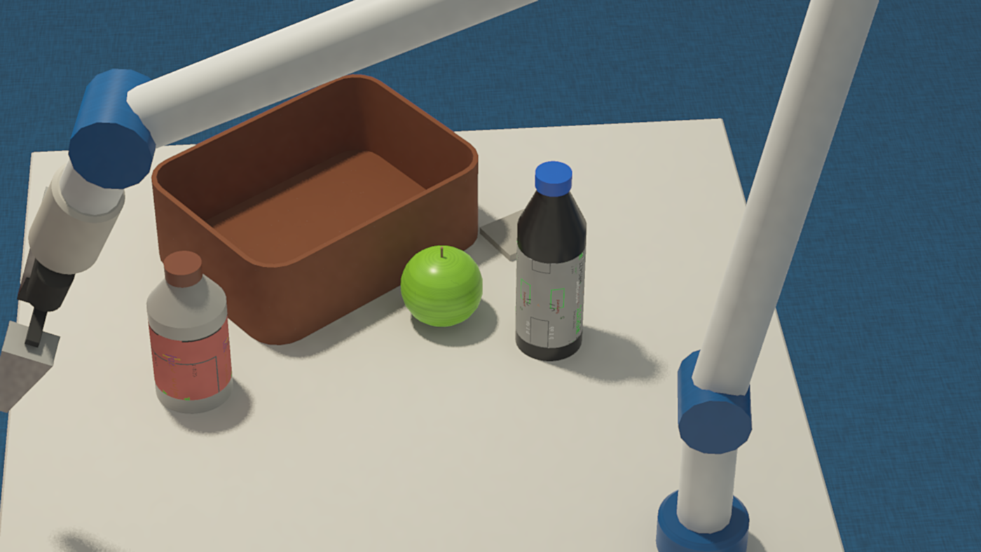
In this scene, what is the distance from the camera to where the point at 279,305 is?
6.557 ft

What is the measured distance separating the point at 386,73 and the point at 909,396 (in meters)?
1.005

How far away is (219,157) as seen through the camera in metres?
2.121

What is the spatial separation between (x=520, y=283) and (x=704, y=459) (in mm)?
282

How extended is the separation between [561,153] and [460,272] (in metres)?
0.268

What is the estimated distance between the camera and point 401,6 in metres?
1.482

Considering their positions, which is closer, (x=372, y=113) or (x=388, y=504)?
(x=388, y=504)

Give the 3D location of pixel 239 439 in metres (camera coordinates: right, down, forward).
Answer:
(-0.202, 0.131, 1.939)

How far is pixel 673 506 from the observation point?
1836 millimetres

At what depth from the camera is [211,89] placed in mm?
1505

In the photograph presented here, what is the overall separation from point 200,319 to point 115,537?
184 mm

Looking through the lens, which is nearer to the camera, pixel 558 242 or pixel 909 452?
pixel 558 242

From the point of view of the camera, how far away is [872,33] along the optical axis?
3.776 m

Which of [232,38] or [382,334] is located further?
[232,38]

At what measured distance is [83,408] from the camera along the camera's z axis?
6.450ft

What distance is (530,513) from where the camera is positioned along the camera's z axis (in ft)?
6.159

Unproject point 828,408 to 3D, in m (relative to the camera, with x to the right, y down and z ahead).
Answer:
(0.436, 0.171, 3.114)
